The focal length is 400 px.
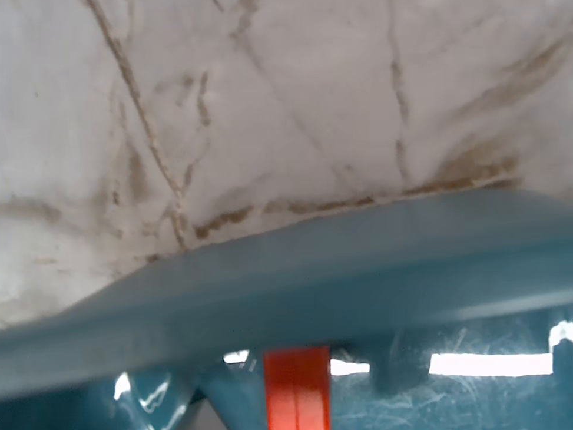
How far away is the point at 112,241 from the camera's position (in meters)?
0.108

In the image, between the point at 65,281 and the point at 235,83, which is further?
the point at 65,281

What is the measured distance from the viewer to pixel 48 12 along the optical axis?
9.6 centimetres

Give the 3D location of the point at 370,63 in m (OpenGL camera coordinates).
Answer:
(0.018, 0.030, -0.084)

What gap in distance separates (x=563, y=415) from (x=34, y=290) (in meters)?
0.151

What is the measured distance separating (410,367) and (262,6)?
89 mm

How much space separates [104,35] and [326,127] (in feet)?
0.178

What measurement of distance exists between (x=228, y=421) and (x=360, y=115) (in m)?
0.089

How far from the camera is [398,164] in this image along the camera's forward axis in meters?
0.088

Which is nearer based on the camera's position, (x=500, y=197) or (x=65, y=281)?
(x=500, y=197)

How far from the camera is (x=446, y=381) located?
0.102 meters

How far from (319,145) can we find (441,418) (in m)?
0.078

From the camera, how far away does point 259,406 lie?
4.36 inches

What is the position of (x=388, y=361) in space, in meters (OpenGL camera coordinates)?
(0.027, -0.037, -0.102)

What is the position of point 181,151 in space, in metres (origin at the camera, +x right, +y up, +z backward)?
(-0.025, 0.014, -0.098)

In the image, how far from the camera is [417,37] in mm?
81

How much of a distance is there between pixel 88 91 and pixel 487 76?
0.090 meters

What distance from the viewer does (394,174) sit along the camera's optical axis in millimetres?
89

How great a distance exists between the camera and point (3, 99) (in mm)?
104

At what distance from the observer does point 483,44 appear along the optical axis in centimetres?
7.9
